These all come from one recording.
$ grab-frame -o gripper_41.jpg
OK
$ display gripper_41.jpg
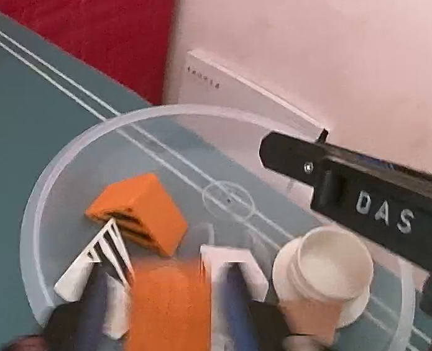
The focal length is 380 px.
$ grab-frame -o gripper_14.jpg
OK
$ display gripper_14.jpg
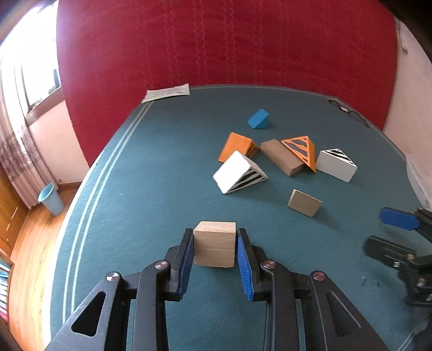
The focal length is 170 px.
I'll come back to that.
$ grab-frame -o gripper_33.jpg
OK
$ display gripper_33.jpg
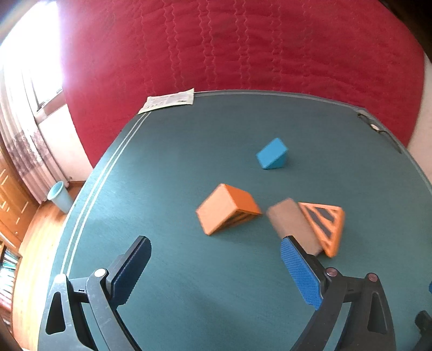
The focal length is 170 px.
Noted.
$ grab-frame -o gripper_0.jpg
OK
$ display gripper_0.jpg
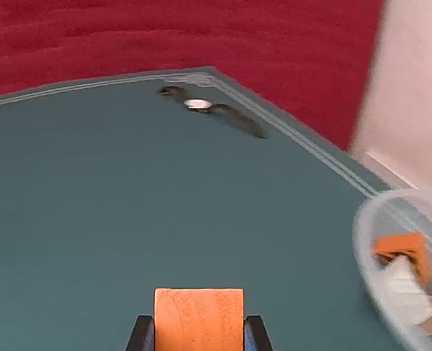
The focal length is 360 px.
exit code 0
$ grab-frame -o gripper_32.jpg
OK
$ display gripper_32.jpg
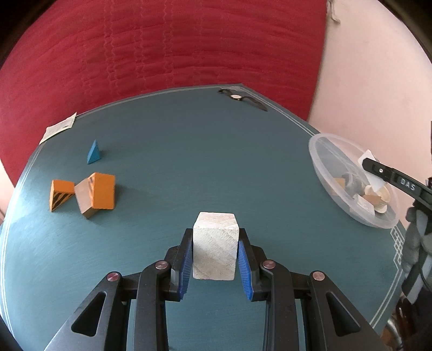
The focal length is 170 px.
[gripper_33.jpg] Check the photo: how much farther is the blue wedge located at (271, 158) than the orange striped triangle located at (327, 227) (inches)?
3.1
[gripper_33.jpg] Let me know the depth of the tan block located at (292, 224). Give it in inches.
5.2
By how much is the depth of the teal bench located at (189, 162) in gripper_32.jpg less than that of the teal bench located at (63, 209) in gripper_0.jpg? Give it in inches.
1.7
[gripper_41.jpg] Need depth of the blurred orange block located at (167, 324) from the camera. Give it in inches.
4.4
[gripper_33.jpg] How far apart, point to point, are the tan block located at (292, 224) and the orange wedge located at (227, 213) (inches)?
2.3
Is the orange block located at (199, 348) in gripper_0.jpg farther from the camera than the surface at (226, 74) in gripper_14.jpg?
No.
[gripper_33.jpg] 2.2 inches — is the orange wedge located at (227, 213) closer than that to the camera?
No.
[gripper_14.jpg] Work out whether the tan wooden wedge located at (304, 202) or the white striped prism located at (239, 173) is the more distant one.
white striped prism
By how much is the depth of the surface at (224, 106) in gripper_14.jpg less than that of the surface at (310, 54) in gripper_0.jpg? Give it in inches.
16.6
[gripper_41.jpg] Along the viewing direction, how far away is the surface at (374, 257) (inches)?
9.3
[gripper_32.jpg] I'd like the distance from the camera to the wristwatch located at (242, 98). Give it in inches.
16.6
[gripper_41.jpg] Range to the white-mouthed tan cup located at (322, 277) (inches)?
8.3
